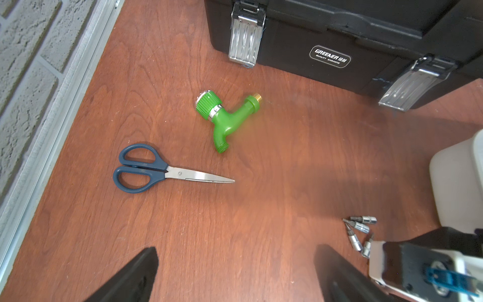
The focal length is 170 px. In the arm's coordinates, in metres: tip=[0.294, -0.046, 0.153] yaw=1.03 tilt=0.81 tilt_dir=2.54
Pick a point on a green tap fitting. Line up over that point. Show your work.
Green tap fitting: at (227, 122)
Where the gripper would land: (231, 233)
Error right in the image ≈ -0.008 m
Error up in the image ≈ 0.144 m
Image right, in the arm's axes = (cos(yaw), sin(yaw)) = (cos(1.03), sin(1.03)) = (0.515, 0.857)
Image up, in the arm's axes = (-sin(yaw), cos(yaw)) = (-0.857, 0.515)
Move = error right · image right + error up · image up = -0.008 · (0.515, 0.857) + 0.144 · (-0.857, 0.515) = (-0.128, 0.067) m
Goal = tip + move = (0.294, -0.046) + (-0.128, 0.067) = (0.166, 0.021) m
Length of the move = √((-0.128)² + 0.067²) = 0.144 m
Already lined up (within 0.02 m)? 0.144 ≥ 0.02, so no
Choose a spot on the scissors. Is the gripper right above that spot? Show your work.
Scissors: at (156, 170)
Where the gripper would land: (231, 233)
Error right in the image ≈ -0.108 m
Error up in the image ≈ 0.080 m
Image right, in the arm's axes = (cos(yaw), sin(yaw)) = (cos(1.03), sin(1.03)) = (0.515, 0.857)
Image up, in the arm's axes = (-sin(yaw), cos(yaw)) = (-0.857, 0.515)
Move = error right · image right + error up · image up = -0.108 · (0.515, 0.857) + 0.080 · (-0.857, 0.515) = (-0.124, -0.051) m
Goal = tip + move = (0.294, -0.046) + (-0.124, -0.051) = (0.170, -0.097) m
Length of the move = √((-0.124)² + (-0.051)²) = 0.134 m
Lined up (within 0.02 m)? 0.134 ≥ 0.02, so no
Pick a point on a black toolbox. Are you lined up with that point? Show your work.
Black toolbox: at (381, 48)
Where the gripper would land: (231, 233)
Error right in the image ≈ 0.189 m
Error up in the image ≈ 0.212 m
Image right, in the arm's axes = (cos(yaw), sin(yaw)) = (cos(1.03), sin(1.03)) = (0.515, 0.857)
Image up, in the arm's axes = (-sin(yaw), cos(yaw)) = (-0.857, 0.515)
Move = error right · image right + error up · image up = 0.189 · (0.515, 0.857) + 0.212 · (-0.857, 0.515) = (-0.084, 0.271) m
Goal = tip + move = (0.294, -0.046) + (-0.084, 0.271) = (0.210, 0.225) m
Length of the move = √((-0.084)² + 0.271²) = 0.284 m
Lined up (within 0.02 m)? 0.284 ≥ 0.02, so no
